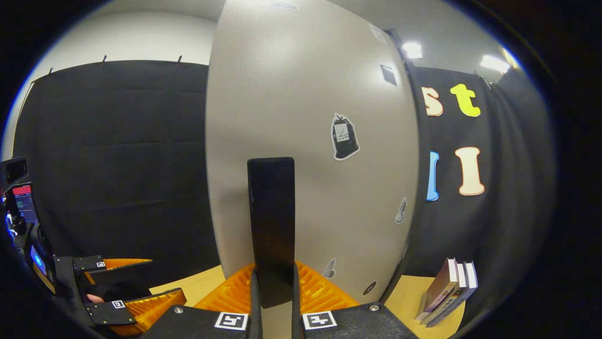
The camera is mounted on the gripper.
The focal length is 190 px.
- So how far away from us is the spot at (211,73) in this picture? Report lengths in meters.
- The spot at (211,73) sits about 0.109 m away.
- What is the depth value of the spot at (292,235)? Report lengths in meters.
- 0.118 m.
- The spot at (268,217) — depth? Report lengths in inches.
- Looks like 4.4 in.
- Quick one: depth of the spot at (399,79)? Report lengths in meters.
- Approximately 0.258 m.
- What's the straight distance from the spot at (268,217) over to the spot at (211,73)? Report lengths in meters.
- They're about 0.126 m apart.
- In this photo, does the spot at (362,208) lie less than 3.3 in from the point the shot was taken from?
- No.
